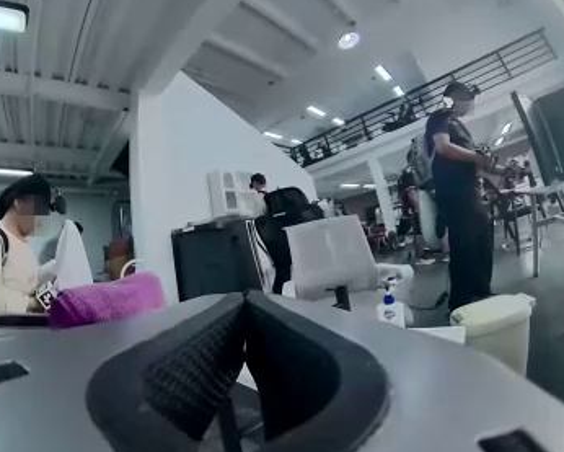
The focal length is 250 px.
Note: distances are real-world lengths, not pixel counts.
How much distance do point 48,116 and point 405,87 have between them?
7.66m

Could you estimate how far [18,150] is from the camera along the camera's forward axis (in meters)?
2.19

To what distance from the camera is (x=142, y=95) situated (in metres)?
1.75

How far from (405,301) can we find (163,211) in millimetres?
1743

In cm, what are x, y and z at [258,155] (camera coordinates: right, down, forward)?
(-38.7, -118.2, 405.5)

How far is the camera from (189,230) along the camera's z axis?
177.0 cm

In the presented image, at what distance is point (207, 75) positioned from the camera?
5.57m

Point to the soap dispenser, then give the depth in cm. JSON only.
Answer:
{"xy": [387, 309], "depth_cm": 72.3}

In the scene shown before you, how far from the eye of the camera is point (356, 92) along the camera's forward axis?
652.0 centimetres

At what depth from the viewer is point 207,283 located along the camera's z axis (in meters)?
1.75

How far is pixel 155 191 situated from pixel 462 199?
2.15 meters

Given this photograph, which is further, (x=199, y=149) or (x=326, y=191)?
(x=326, y=191)

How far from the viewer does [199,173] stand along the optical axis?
308.6cm

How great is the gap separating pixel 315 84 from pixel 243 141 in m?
3.88

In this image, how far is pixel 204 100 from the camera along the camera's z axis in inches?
131.32

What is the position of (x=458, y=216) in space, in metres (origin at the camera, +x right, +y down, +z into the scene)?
(1.069, -0.019, 1.383)

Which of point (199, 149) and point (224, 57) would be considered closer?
point (199, 149)

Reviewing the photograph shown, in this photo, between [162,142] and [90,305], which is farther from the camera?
[162,142]
